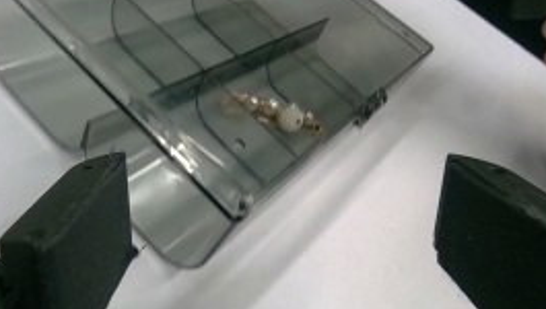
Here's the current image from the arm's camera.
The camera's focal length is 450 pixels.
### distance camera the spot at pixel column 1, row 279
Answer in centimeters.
6 cm, roughly.

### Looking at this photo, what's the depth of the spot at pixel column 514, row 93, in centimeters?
It's 41 cm away.

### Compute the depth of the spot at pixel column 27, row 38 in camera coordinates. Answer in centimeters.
Close to 15 cm.

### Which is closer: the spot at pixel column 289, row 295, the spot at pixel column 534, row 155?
The spot at pixel column 289, row 295, it seems.

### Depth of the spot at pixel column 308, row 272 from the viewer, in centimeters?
19 cm.

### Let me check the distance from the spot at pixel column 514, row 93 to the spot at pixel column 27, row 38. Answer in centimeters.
Approximately 40 cm.

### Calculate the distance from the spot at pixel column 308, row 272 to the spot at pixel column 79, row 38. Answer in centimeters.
roughly 13 cm

